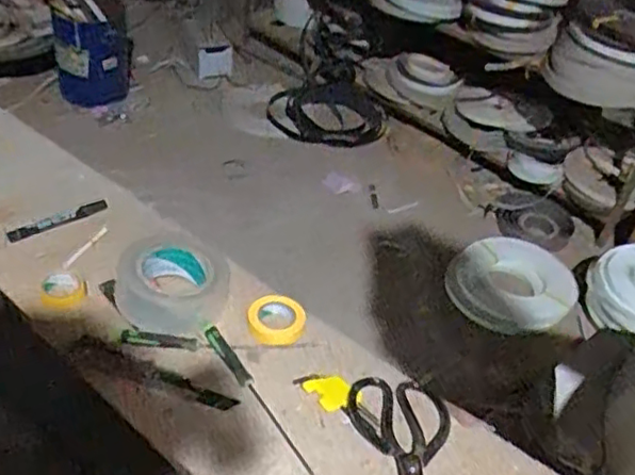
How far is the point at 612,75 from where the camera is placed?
235.2 cm

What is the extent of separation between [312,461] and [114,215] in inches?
16.61

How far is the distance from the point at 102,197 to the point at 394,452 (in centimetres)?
53.0

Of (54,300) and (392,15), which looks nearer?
(54,300)

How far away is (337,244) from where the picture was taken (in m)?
2.438

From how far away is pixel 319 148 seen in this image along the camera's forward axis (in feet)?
8.873

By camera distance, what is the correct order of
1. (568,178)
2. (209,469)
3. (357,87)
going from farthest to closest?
(357,87)
(568,178)
(209,469)

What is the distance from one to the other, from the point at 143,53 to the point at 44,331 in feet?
7.085

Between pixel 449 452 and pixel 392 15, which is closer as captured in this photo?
pixel 449 452

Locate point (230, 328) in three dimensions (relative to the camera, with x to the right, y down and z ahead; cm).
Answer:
(-9.7, 10.1, 75.7)

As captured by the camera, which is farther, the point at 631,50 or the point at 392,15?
the point at 392,15

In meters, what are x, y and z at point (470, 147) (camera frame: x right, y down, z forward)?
(0.600, -0.353, 2.652)

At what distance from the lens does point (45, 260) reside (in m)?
0.839

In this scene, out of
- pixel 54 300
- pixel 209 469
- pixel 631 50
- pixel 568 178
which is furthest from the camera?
pixel 568 178

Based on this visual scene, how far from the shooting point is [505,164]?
8.544 ft

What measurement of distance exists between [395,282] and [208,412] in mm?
1707

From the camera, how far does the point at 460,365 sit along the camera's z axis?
6.759 ft

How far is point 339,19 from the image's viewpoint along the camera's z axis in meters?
2.654

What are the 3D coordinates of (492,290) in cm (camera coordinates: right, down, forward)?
(59.0, 17.8, 227.8)

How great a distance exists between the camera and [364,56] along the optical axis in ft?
8.968

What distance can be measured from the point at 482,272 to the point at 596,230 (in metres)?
0.457

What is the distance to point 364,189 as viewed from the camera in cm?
256.3

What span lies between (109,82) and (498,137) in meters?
1.537
